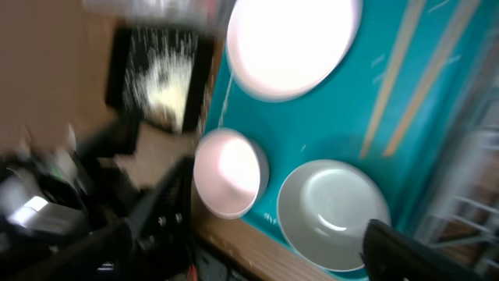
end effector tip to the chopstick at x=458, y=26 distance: 28.9 centimeters
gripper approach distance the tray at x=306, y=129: 23.7 centimeters
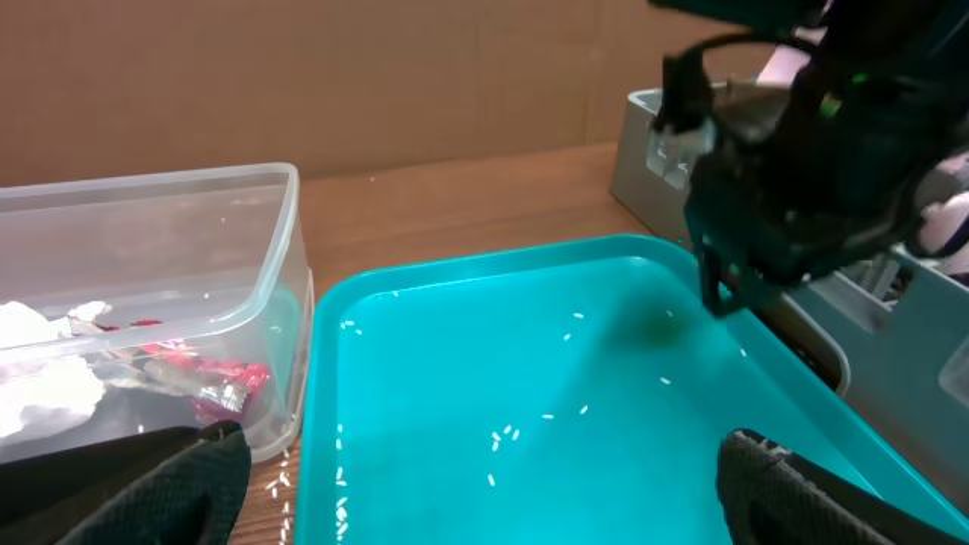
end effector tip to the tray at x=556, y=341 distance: 25.3 centimeters
